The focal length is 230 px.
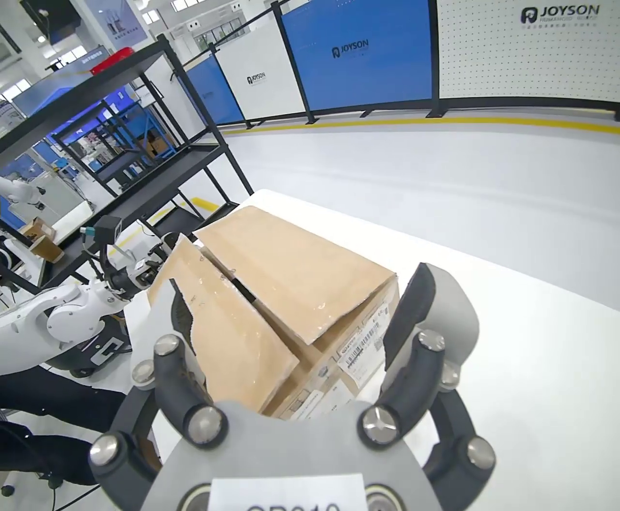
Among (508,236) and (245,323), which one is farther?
(508,236)

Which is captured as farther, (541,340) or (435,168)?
(435,168)

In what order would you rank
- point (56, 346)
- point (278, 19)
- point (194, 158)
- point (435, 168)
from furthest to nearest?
point (278, 19) → point (435, 168) → point (194, 158) → point (56, 346)

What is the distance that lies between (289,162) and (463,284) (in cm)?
225.0

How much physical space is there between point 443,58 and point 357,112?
107.8cm

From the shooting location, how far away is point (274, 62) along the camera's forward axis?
8.322ft

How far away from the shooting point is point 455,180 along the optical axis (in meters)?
1.39

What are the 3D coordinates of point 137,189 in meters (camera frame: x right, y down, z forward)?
(-0.660, -0.287, 0.941)

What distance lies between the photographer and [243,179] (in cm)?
98.3

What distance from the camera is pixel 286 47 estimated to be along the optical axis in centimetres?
232.5

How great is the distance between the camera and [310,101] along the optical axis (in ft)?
8.92

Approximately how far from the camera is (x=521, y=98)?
1.50 metres

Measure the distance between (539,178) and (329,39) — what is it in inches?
82.47

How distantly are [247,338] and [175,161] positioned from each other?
1.06 metres

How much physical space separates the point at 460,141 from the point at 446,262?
1.75 m

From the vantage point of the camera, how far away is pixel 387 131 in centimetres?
206.1

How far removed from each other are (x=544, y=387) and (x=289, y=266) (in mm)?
332

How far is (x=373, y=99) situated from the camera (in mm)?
2237

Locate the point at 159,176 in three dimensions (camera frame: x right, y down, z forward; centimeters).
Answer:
(-58.1, -34.5, 95.8)

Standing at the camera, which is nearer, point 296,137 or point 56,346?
point 56,346

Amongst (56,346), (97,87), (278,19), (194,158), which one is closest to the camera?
(56,346)

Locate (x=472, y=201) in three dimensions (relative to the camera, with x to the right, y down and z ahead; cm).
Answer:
(94.0, -32.0, 123.8)

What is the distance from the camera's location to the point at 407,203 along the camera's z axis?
1.40 m
